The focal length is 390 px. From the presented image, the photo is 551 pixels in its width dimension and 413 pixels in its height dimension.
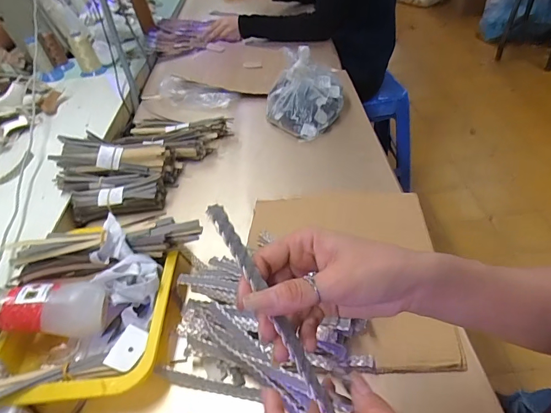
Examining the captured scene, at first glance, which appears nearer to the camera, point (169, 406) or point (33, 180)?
point (169, 406)

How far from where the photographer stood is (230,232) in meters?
0.27

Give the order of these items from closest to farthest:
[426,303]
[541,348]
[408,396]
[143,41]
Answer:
[426,303] → [541,348] → [408,396] → [143,41]

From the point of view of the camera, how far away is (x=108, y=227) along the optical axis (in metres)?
0.54

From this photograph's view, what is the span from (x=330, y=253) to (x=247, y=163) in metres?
0.47

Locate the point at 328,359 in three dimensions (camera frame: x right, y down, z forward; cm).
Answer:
(5.8, 16.7, 42.7)

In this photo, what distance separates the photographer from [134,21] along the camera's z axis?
136.7 centimetres

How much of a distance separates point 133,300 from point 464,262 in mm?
388

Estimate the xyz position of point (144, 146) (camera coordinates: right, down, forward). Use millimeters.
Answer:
(-238, -110, 731)

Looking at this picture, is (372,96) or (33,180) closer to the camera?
(33,180)

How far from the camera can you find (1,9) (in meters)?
1.15

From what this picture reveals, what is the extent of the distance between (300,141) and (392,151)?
1022mm

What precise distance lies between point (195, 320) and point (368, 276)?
28.1 centimetres

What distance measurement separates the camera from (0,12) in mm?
1148

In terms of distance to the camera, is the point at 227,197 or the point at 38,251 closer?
the point at 38,251

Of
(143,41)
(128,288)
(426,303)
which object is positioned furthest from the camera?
(143,41)

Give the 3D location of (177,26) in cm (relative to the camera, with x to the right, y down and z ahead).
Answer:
(-32.8, -60.5, 134.1)

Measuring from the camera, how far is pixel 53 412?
44.5 cm

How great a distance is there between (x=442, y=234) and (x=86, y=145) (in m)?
1.25

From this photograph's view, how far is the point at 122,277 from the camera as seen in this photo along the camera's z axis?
500 mm

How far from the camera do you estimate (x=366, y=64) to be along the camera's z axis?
1.35 meters

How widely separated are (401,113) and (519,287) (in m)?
1.24

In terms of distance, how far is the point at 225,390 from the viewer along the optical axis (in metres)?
0.43
